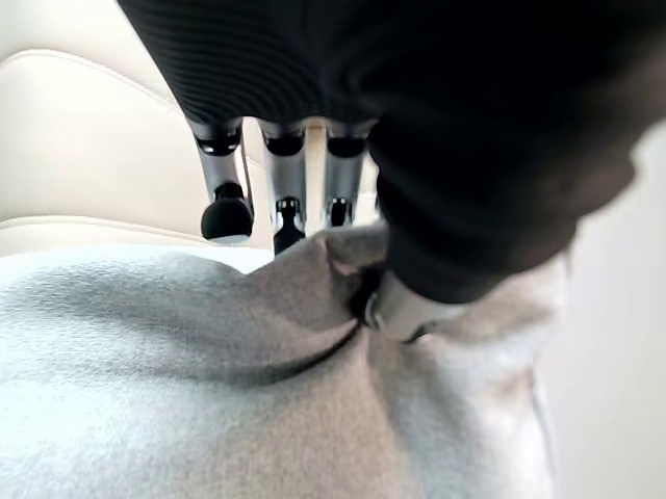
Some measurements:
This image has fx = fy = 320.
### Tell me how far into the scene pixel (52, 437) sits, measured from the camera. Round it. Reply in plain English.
9 centimeters or so.

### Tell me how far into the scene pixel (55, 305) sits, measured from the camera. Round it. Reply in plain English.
9 centimeters or so.

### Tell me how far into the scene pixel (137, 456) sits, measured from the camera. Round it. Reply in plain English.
9 centimeters or so.

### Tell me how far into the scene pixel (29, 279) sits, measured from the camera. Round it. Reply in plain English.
9 centimeters or so.

